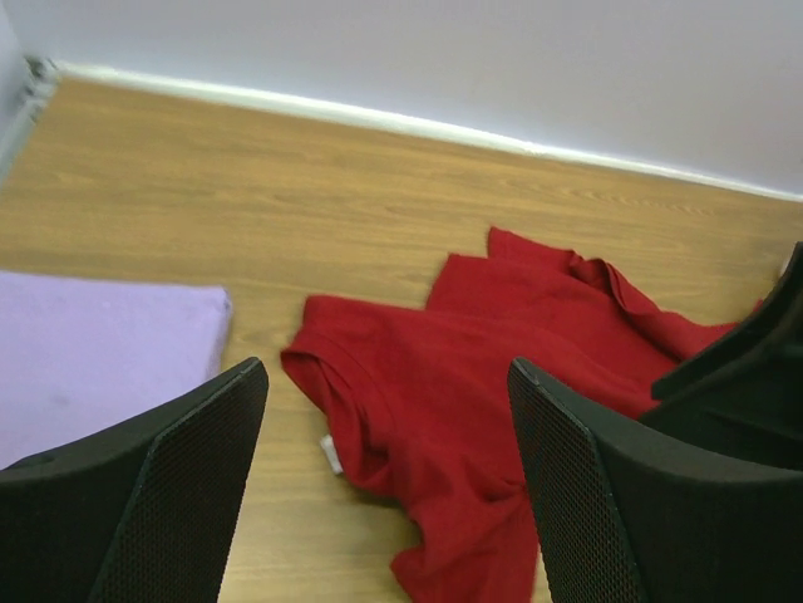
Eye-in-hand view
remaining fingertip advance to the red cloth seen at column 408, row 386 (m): 0.124
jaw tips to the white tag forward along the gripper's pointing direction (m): 0.077
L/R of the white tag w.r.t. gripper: left
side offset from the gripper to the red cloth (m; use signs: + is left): -0.009
